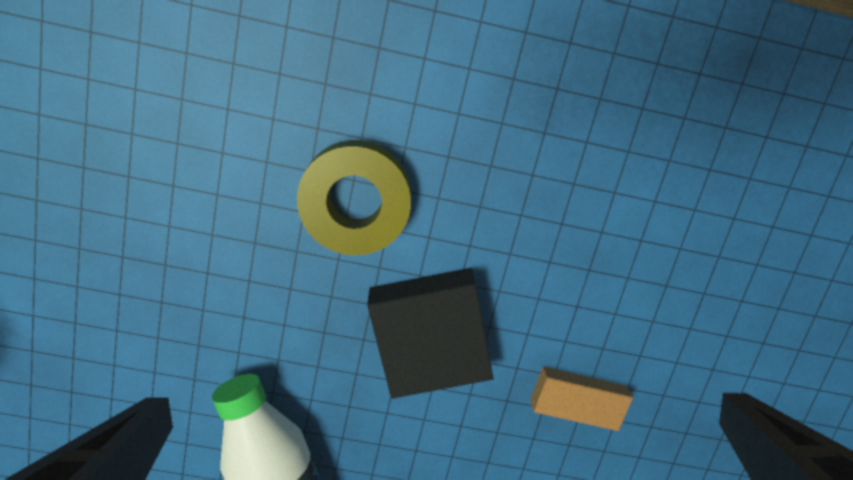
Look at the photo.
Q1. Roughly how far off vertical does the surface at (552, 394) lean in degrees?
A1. approx. 90°

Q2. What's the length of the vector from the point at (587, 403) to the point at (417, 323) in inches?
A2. approx. 5.1 inches

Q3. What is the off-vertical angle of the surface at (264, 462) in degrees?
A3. approx. 58°

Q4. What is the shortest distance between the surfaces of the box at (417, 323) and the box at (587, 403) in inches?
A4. approx. 1.4 inches

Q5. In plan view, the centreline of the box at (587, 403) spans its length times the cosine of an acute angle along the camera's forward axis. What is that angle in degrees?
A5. approx. 70°

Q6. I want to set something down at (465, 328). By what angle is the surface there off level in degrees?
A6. approx. 0°

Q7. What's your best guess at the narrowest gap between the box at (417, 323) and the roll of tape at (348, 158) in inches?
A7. approx. 1.1 inches

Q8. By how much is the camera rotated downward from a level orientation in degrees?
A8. approx. 70°

